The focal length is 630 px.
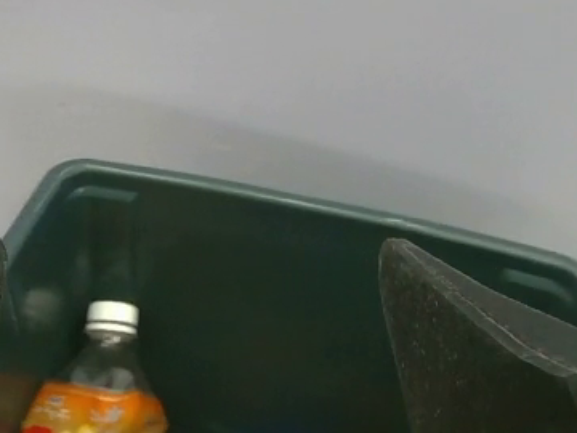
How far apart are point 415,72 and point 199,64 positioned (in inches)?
5.23

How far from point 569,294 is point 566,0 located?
15.8 cm

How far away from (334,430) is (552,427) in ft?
1.402

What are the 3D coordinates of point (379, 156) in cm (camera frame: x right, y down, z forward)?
(5.7, -3.9, 41.0)

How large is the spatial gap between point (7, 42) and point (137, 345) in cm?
22.5

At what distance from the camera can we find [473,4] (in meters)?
0.343

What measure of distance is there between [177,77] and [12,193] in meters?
0.192

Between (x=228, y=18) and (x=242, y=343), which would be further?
(x=242, y=343)

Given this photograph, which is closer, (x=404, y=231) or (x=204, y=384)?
(x=404, y=231)

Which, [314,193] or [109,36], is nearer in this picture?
[109,36]

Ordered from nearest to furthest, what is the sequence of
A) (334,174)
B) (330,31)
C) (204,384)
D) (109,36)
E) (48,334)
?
(48,334), (330,31), (109,36), (334,174), (204,384)

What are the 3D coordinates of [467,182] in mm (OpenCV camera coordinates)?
(112, -22, 408)

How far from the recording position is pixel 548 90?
36.3 centimetres

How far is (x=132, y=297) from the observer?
40.9cm

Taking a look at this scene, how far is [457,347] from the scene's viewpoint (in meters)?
0.107

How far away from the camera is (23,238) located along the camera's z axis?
0.297 meters

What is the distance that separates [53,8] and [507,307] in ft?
1.211

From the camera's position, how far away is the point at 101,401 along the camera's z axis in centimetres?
34.8

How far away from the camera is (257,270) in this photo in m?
0.391

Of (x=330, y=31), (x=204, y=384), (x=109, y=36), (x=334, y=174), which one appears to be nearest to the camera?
(x=330, y=31)

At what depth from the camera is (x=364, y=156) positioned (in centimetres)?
41.2

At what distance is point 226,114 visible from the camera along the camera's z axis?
41.1 cm

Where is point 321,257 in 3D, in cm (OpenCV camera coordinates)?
(1.9, 2.4, 38.3)
